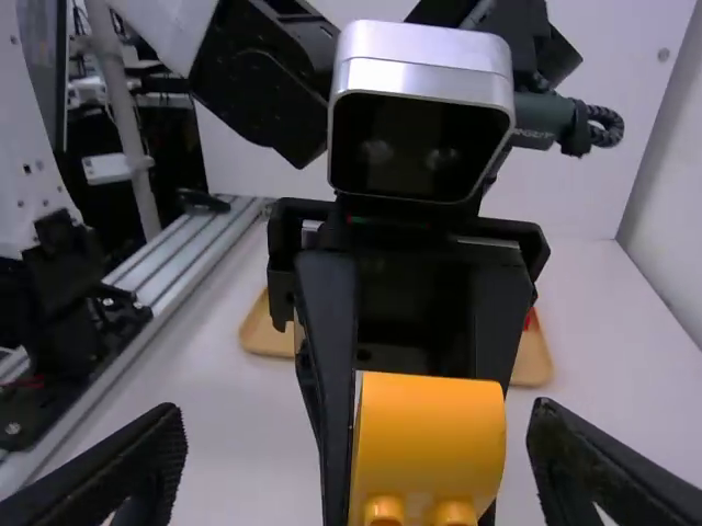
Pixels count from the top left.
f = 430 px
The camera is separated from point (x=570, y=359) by fifty-two centimetres.
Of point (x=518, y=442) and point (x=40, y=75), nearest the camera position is point (x=518, y=442).
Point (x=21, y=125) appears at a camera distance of thirty-one centimetres.
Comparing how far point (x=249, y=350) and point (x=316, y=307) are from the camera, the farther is point (x=249, y=350).
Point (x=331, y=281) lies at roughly thirteen centimetres from the camera.
